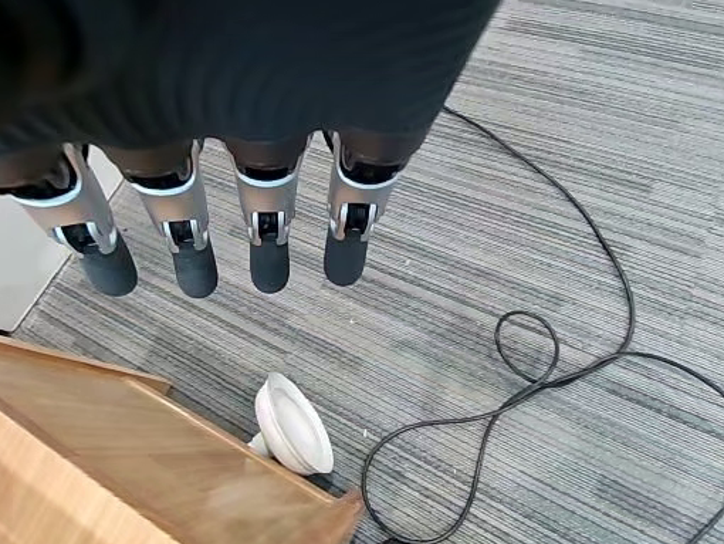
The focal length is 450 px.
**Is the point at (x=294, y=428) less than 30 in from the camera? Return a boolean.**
True

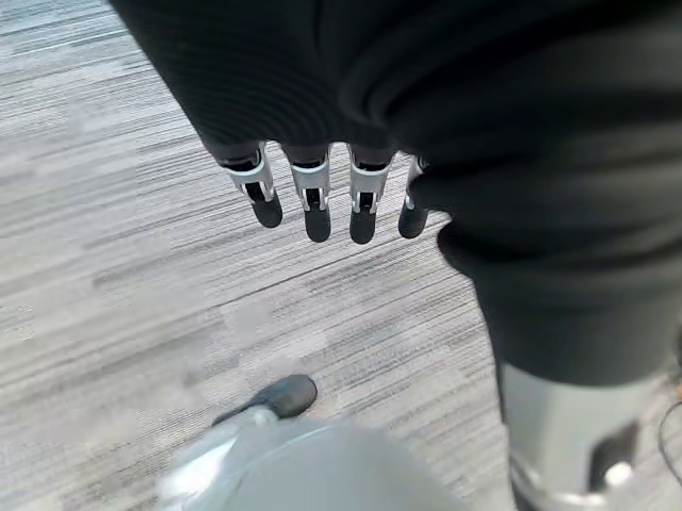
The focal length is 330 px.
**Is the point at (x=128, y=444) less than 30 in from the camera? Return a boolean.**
True

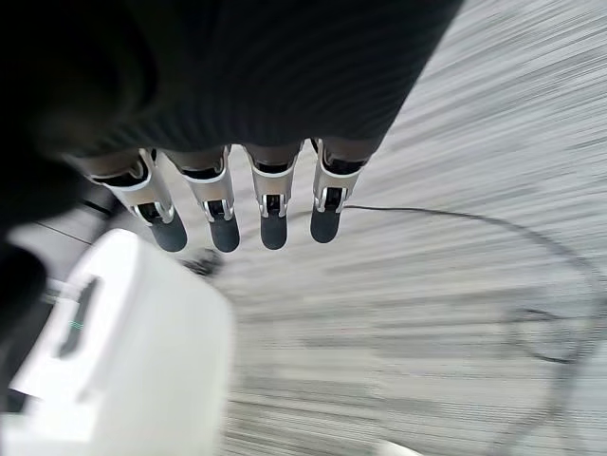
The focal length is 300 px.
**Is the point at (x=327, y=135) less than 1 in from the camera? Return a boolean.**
False

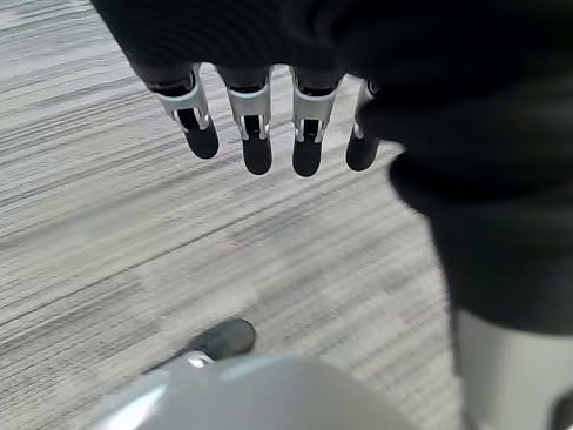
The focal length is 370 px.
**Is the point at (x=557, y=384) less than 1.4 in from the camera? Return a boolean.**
False

